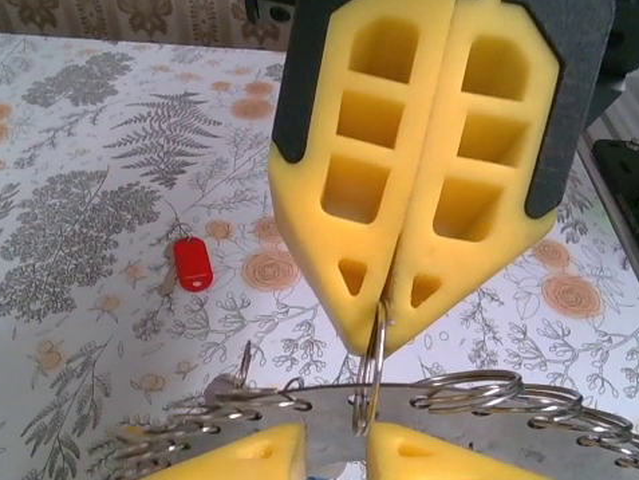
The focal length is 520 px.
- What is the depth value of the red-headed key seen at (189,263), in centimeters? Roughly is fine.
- around 35 cm
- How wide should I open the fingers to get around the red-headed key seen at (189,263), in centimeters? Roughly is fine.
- around 2 cm
